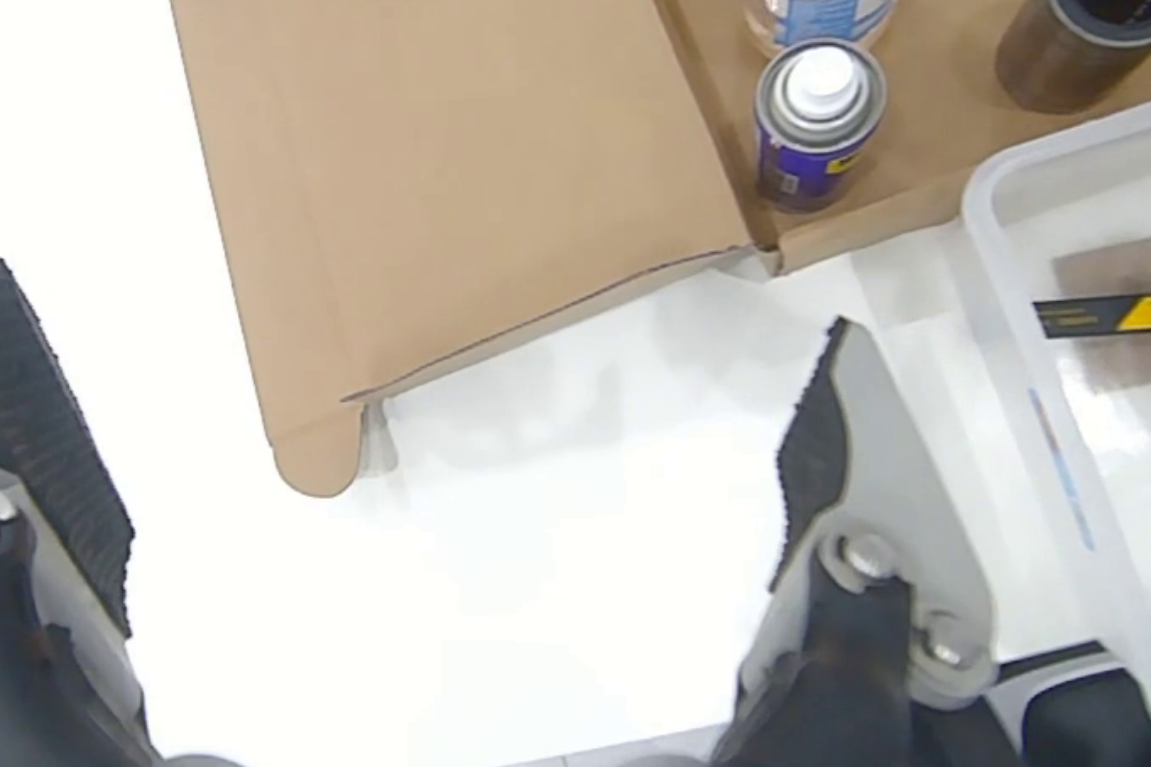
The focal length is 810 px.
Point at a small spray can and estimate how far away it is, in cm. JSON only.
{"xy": [823, 127], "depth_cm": 28.4}
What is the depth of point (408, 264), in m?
0.408
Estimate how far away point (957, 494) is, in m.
0.341
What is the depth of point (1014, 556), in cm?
33.1
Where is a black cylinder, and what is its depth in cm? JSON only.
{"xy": [1097, 14], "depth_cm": 30.6}
